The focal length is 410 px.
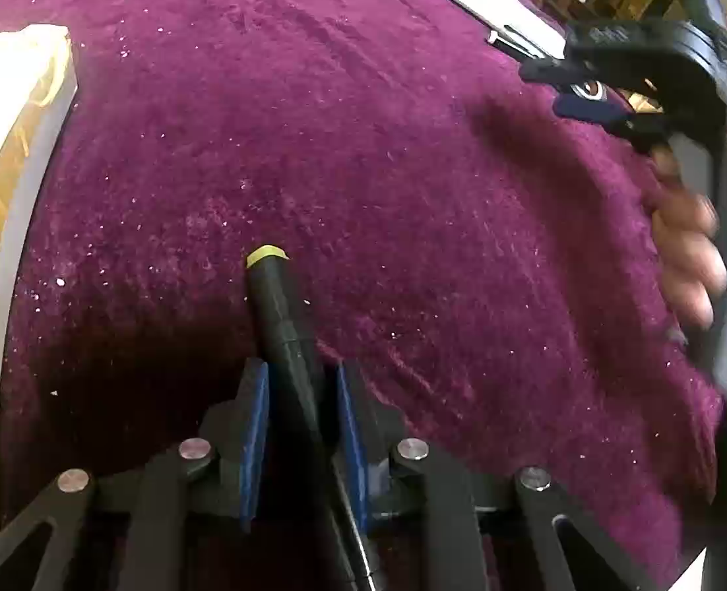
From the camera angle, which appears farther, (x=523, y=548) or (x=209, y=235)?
(x=209, y=235)

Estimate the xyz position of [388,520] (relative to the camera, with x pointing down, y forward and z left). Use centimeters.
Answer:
(4.3, 6.9, -0.6)

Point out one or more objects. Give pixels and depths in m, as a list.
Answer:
- maroon cloth (336, 117): 0.196 m
- black marker (287, 341): 0.123 m

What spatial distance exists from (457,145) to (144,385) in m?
0.201

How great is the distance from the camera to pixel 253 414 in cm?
9.0

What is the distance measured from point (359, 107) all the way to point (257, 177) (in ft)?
0.272

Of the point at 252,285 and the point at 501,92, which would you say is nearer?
the point at 252,285

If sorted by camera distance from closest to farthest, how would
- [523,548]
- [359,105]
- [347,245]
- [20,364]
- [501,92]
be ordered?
[523,548] → [20,364] → [347,245] → [359,105] → [501,92]

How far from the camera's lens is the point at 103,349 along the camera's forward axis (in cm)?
11.0

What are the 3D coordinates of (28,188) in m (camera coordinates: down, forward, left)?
(-0.036, 0.103, 0.116)

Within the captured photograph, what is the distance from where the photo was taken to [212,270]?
13.6 cm

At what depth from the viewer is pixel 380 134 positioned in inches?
7.91

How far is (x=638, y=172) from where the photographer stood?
0.322 m

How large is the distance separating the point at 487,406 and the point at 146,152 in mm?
176

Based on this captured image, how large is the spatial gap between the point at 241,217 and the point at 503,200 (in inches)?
5.62

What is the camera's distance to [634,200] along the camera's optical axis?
286mm

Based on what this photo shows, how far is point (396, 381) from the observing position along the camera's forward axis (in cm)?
14.3

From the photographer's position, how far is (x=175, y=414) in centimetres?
11.1
